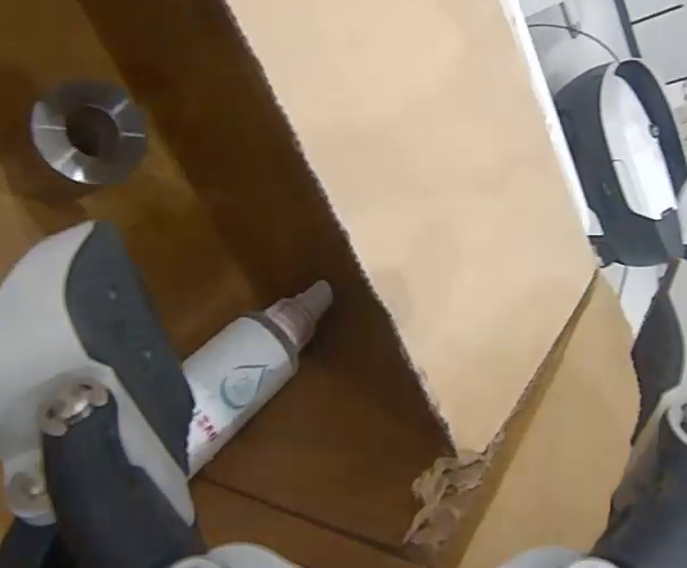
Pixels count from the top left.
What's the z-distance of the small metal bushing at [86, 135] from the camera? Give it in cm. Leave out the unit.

20.0

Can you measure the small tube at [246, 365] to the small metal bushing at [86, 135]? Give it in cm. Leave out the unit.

11.4

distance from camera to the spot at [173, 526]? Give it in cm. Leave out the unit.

7.4

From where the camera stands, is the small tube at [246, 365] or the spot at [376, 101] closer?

spot at [376, 101]

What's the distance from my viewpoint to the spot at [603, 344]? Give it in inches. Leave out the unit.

9.0

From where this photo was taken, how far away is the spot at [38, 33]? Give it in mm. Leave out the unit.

230

